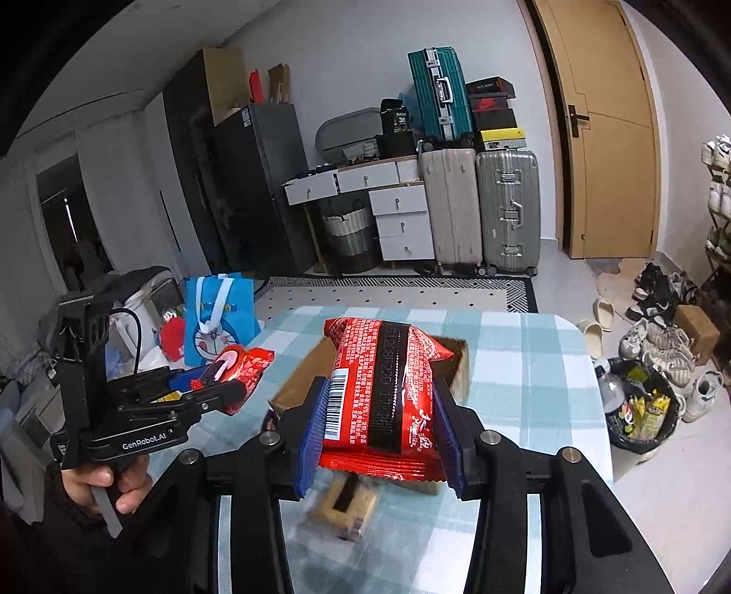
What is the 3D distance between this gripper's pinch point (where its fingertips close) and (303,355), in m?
0.518

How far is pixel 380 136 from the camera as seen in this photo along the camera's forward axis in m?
1.688

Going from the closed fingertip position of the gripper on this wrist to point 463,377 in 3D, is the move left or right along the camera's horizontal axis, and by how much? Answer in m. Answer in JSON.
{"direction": "right", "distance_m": 0.109}

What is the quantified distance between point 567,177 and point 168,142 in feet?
13.892

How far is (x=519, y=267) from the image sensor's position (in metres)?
1.763

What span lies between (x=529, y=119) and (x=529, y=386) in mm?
2375

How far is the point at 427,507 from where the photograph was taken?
11.52 inches

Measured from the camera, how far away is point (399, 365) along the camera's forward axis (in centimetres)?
11.1

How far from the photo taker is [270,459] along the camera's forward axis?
2.64 inches

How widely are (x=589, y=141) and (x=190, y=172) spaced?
391.0cm

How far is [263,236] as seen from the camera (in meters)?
2.431

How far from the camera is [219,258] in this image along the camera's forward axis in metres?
2.933

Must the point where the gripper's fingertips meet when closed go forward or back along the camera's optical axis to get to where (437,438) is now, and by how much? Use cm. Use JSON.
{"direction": "back", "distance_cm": 3.9}

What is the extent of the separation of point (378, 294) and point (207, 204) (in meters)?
2.290

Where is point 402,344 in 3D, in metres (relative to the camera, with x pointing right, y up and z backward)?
(0.010, -0.012, -0.120)

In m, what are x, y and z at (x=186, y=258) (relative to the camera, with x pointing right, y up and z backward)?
(-2.568, 0.773, -3.046)

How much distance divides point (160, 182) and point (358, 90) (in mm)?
2744

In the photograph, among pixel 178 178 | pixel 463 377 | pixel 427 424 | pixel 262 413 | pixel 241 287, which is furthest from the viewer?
pixel 178 178

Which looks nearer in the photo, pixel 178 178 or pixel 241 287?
pixel 241 287

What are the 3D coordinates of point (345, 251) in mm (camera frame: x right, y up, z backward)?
(-269, 529, -2245)

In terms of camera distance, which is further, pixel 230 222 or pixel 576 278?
pixel 230 222

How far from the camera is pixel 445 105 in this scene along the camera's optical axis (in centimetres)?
140.1

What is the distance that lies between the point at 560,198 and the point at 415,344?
8.668 feet

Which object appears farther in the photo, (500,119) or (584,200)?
(584,200)

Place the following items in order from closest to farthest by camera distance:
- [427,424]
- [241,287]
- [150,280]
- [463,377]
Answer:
[427,424] < [463,377] < [241,287] < [150,280]

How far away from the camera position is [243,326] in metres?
0.715

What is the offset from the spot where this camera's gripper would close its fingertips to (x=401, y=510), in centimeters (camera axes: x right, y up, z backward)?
(2.9, -21.3, -16.7)
